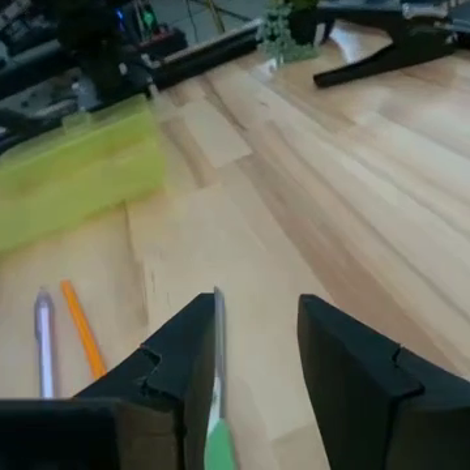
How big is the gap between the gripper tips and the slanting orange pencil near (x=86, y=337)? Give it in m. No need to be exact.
0.21 m

